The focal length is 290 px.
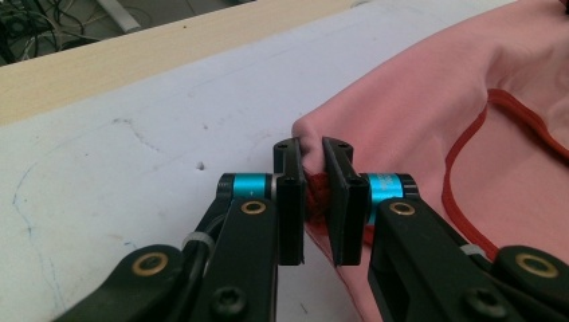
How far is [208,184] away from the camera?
18.0 centimetres

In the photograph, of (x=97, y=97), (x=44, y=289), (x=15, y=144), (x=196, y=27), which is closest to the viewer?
(x=44, y=289)

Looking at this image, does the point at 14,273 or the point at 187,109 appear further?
the point at 187,109

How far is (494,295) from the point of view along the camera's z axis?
4.7cm

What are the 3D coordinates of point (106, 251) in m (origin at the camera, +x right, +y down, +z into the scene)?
(-0.093, 0.047, 0.151)

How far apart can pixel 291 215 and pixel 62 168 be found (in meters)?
0.163

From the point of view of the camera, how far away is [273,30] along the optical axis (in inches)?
11.92

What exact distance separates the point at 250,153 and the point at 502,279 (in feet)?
0.515

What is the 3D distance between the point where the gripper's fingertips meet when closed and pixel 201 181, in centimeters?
9.2

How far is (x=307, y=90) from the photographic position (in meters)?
0.238

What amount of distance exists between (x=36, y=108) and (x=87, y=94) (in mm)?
40

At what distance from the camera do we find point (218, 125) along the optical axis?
8.09 inches

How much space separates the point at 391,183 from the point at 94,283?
14.7 cm

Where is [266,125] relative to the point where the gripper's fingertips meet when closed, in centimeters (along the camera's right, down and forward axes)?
(-2.3, -2.8, 10.0)

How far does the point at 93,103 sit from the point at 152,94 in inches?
1.54

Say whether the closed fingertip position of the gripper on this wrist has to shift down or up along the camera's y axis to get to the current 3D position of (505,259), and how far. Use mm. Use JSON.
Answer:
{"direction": "down", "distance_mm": 18}

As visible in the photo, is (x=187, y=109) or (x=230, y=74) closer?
(x=187, y=109)

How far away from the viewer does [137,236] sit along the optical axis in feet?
0.515

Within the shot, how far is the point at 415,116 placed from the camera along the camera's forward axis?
0.174 metres

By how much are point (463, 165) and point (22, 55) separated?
1463 millimetres

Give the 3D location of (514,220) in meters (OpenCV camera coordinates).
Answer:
(0.152, 0.040, 0.191)

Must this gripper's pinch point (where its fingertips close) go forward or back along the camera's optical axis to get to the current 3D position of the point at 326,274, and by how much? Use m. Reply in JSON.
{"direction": "forward", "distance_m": 0.047}

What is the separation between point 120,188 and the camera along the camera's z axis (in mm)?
171

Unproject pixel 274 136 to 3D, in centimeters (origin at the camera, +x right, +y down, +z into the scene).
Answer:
(-0.7, -1.8, 20.7)

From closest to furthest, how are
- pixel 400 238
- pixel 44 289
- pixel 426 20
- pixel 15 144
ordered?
pixel 400 238, pixel 44 289, pixel 15 144, pixel 426 20

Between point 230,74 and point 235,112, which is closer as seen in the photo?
point 235,112

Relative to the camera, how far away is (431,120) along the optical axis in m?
0.174
